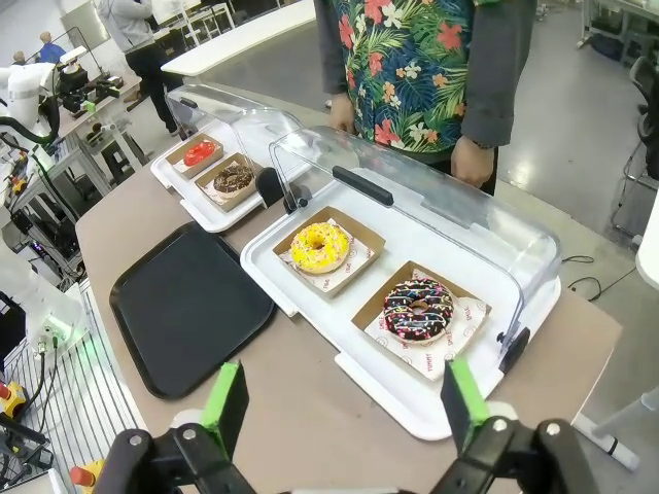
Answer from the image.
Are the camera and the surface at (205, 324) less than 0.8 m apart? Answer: yes
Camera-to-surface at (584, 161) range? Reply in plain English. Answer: Maybe 1.611 m.
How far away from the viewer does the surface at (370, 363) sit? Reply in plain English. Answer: Estimated at 0.464 m.
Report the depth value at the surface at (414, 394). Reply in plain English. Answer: Its depth is about 0.416 m.
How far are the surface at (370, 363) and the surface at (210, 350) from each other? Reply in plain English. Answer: Roughly 0.250 m in a straight line.
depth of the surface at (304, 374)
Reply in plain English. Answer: Estimated at 0.503 m.
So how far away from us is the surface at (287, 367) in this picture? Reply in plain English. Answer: The camera is 0.519 m from the surface at (287, 367).
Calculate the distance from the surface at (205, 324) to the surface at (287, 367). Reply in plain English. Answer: Straight line: 0.165 m.
